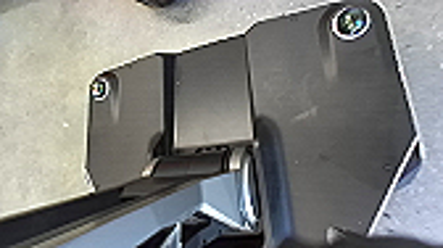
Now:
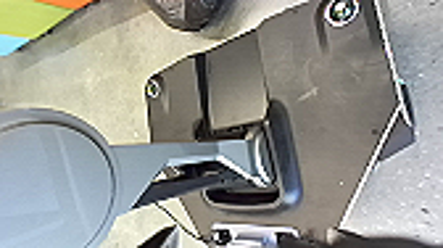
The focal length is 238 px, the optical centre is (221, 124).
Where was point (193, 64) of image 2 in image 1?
[160, 64]
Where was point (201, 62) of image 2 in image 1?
[170, 64]
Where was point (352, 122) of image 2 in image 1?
[358, 152]
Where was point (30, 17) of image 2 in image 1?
out of view
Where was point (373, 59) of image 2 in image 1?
[385, 82]
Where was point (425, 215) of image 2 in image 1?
out of view
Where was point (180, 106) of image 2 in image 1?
[135, 114]
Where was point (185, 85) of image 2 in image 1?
[146, 89]
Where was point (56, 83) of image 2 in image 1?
out of view
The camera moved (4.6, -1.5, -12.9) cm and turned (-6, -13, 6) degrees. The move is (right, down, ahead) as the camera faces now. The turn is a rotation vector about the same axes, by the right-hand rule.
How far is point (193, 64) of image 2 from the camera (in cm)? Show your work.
Match in image 1: (160, 64)
Lens distortion: small
Corrected for the turn = (160, 64) rotated by (6, 13, -6) degrees = (207, 43)
Parallax in y = 43 - 64 = -21 px
Pixels from centre = 43 - 124 = -81 px
Depth = (focal length * move down - pixels from centre * move ahead) / parallax = (238 * (-1.5) - (-81) * (-12.9)) / (-21) = (-357 - 1044.9) / (-21) = -1401.9 / (-21) = 66.8 cm
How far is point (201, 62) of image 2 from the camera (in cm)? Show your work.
Match in image 1: (170, 64)
Lens distortion: small
Corrected for the turn = (170, 64) rotated by (6, 13, -6) degrees = (217, 41)
Parallax in y = 41 - 62 = -21 px
Pixels from centre = 41 - 124 = -83 px
Depth = (focal length * move down - pixels from centre * move ahead) / parallax = (238 * (-1.5) - (-83) * (-12.9)) / (-21) = (-357 - 1070.7) / (-21) = -1427.7 / (-21) = 68.0 cm
